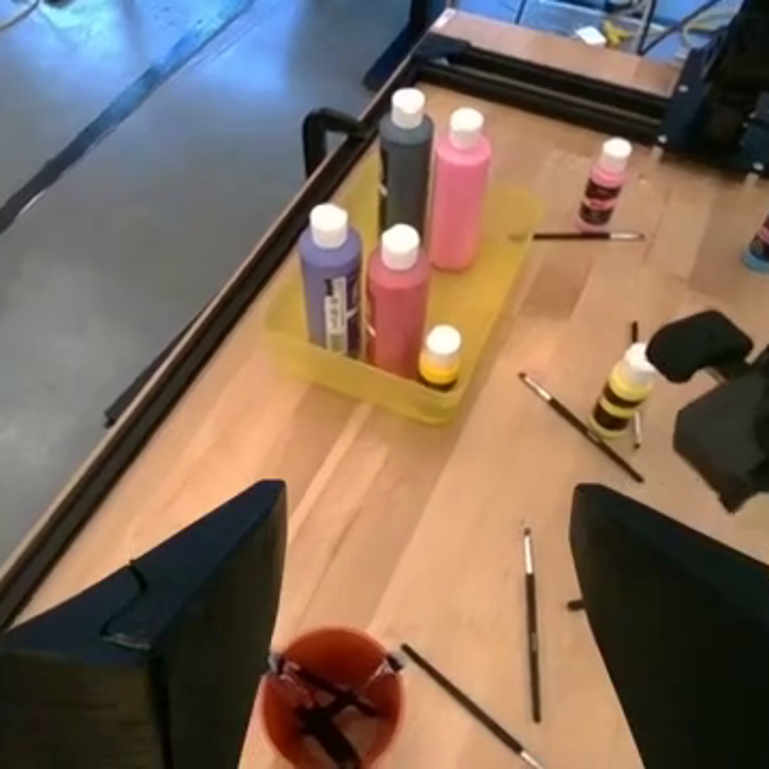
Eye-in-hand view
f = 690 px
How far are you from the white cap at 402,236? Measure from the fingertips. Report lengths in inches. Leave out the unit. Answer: 16.4
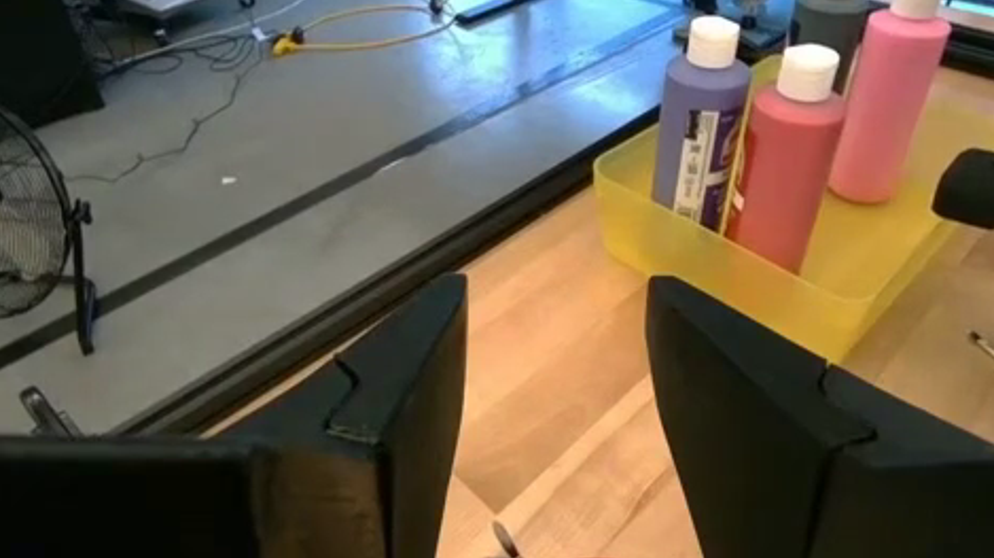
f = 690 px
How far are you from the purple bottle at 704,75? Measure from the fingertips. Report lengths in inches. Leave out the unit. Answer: 12.5
